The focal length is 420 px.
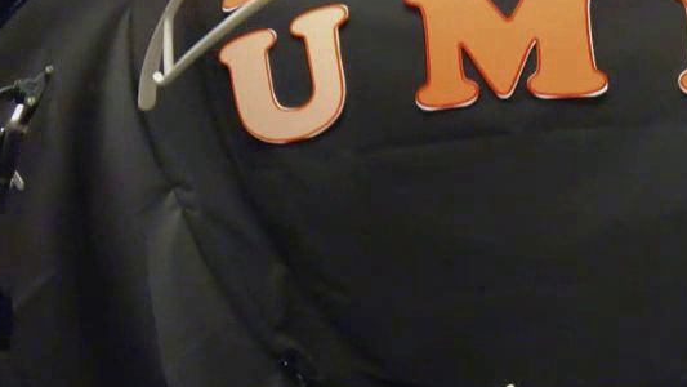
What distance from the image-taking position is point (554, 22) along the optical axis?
671 millimetres

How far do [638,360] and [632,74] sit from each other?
2.747 ft

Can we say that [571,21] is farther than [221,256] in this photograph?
No

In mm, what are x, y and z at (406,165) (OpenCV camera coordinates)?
(130, -65, 861)

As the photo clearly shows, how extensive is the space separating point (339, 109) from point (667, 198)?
0.742 meters

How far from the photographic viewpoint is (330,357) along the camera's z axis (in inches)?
45.08

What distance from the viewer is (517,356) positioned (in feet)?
2.965

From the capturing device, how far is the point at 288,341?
1153mm

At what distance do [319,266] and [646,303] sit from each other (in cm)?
83.1

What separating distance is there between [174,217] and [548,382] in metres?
1.135

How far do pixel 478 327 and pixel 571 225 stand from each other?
37.4cm

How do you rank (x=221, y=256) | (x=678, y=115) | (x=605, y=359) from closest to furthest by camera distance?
1. (x=678, y=115)
2. (x=605, y=359)
3. (x=221, y=256)

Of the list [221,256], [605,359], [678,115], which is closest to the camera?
[678,115]

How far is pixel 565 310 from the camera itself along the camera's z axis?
0.822 meters

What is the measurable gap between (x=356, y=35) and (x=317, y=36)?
0.288ft

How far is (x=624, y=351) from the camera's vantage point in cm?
79.0

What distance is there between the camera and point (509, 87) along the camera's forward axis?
0.739 meters

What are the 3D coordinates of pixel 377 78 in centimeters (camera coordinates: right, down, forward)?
(5.0, -26.9, 82.7)

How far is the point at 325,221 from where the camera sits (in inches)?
38.57

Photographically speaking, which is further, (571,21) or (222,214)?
(222,214)

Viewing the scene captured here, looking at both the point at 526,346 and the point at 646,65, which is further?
the point at 526,346

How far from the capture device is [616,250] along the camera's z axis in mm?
742

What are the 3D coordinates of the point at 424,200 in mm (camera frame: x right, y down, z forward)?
(174, 18, 869)
